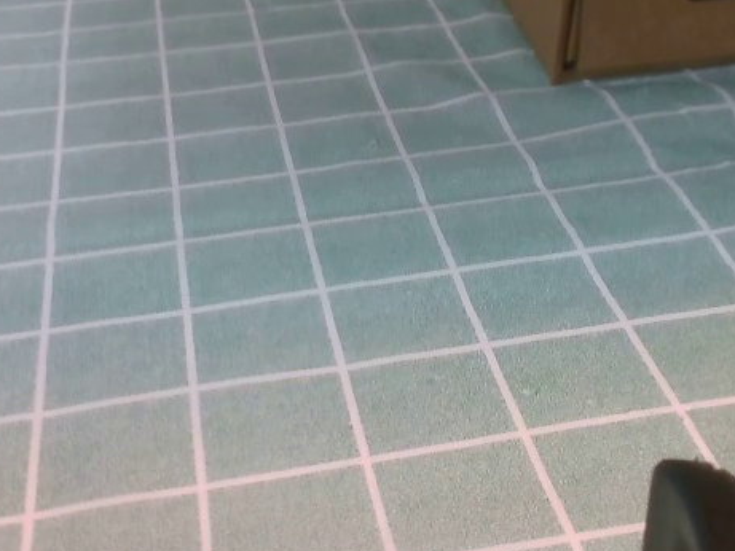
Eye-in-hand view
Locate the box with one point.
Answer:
(616, 7)
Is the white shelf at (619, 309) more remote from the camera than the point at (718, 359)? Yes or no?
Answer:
no white shelf in view
